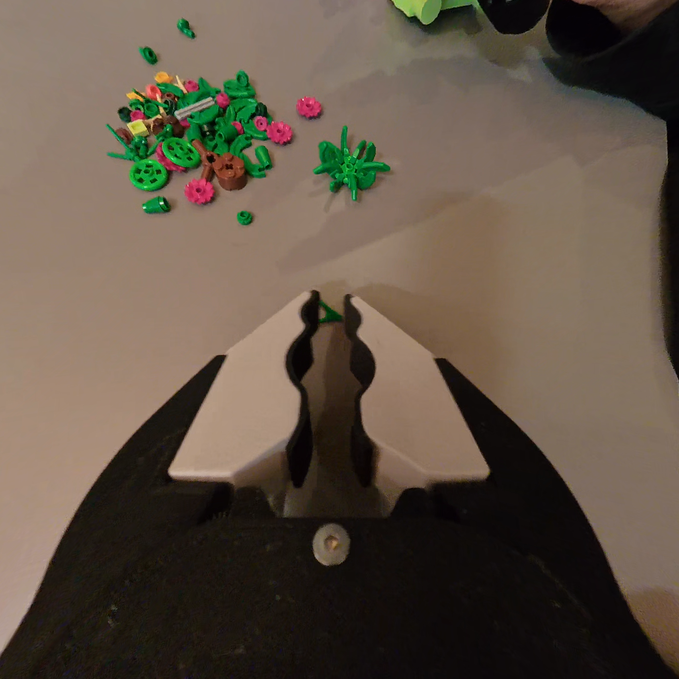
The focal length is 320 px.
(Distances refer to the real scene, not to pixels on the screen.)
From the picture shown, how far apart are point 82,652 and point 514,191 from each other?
0.25 meters

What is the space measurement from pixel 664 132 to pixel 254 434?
13.43 inches

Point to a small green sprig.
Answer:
(329, 313)

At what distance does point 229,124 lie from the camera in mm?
174

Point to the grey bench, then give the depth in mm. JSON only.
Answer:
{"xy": [492, 274], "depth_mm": 181}

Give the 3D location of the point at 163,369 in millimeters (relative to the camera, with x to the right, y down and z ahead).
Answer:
(-81, 13, 147)

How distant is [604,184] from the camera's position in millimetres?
208

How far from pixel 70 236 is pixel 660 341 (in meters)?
0.32

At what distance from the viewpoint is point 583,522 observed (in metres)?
0.06

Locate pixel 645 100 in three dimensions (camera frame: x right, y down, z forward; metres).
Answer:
(0.213, -0.168, 0.218)

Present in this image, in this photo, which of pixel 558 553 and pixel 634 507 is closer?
pixel 558 553

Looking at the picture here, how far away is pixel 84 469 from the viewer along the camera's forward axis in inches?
5.28

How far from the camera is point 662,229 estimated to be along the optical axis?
204mm

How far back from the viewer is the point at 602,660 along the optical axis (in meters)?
0.04

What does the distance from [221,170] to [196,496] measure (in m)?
0.16

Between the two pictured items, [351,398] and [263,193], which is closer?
[351,398]

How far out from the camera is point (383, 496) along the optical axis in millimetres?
145

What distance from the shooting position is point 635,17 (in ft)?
0.60

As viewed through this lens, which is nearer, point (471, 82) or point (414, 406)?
point (414, 406)
